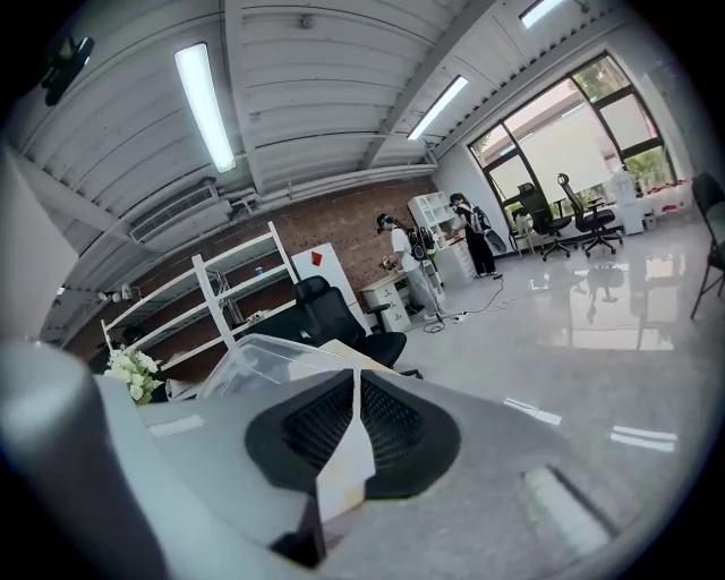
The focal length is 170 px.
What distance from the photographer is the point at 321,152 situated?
2.138 meters

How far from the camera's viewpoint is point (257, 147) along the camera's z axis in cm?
153.1

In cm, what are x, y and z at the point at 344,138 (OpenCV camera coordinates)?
(-20.0, -217.0, 204.8)

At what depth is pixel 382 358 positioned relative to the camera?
1.045 m

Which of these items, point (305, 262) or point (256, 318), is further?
point (305, 262)

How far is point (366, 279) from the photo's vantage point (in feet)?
9.257

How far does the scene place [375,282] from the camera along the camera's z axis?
112.53 inches

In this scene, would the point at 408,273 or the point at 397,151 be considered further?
the point at 397,151

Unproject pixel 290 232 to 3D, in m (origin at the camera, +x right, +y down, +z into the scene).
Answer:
(-1.072, -0.848, 2.530)

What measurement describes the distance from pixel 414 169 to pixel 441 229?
4.574 ft

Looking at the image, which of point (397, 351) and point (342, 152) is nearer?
point (397, 351)

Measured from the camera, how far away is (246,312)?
85.20 inches

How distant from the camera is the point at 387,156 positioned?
2883mm

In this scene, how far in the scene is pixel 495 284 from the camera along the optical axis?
7.018ft

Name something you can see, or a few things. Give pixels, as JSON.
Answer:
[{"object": "ceiling", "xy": [307, 103]}]

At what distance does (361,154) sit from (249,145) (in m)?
1.955

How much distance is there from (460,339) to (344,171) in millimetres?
3278

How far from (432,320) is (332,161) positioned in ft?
9.593
